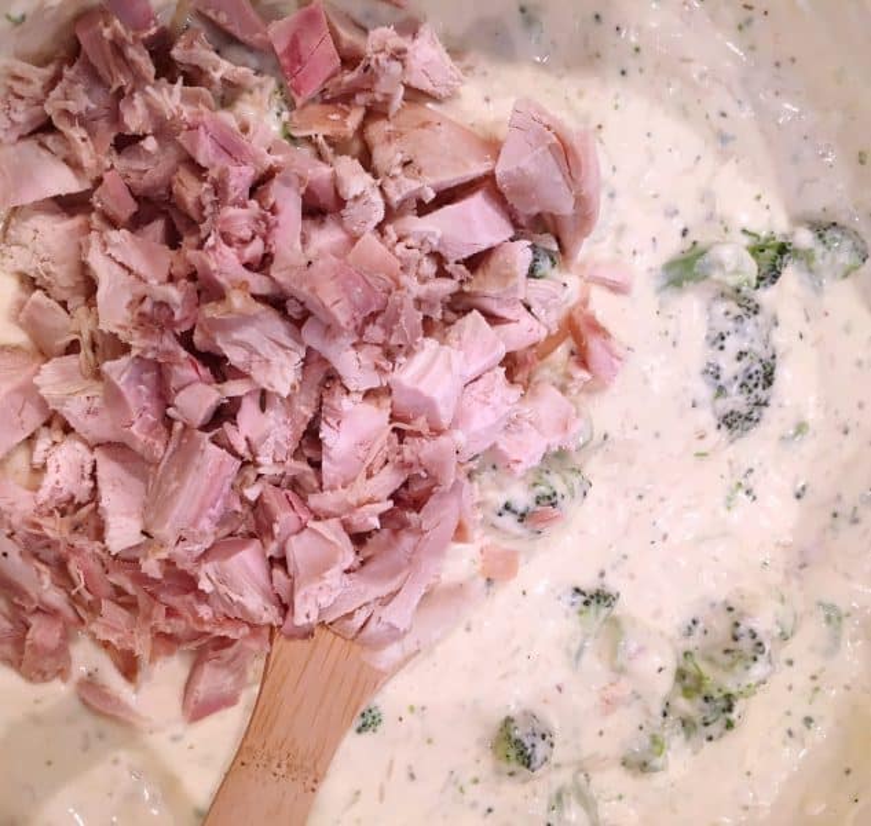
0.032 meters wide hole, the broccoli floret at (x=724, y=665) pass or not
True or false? true
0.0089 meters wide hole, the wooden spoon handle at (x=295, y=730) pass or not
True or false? false
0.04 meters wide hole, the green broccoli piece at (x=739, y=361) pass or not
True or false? true
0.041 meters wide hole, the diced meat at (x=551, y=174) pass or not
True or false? true
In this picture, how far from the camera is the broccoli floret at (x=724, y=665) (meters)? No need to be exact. Maybe 0.36 meters.
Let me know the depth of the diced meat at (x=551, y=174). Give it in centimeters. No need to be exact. Looks like 30 centimeters.
